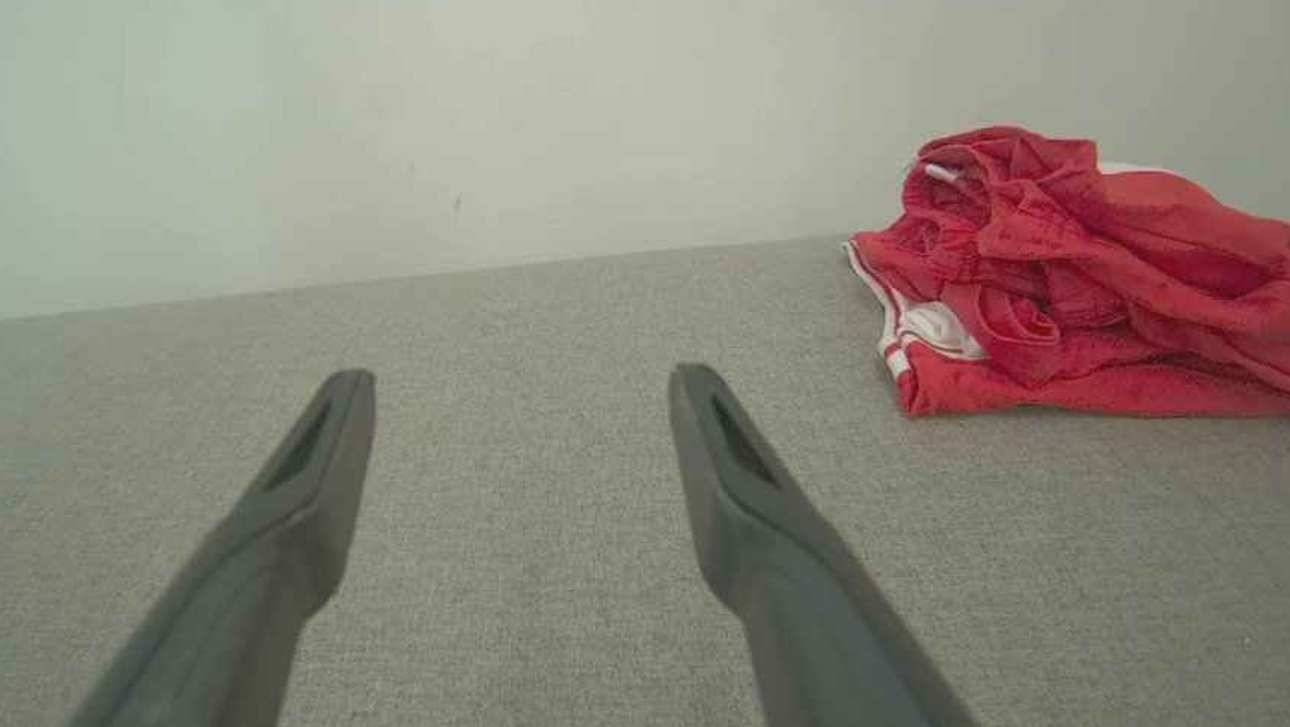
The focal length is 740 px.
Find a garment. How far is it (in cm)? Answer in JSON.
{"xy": [1105, 284], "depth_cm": 27.1}
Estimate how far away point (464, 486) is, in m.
0.293
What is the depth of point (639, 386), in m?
0.338
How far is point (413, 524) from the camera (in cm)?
27.9
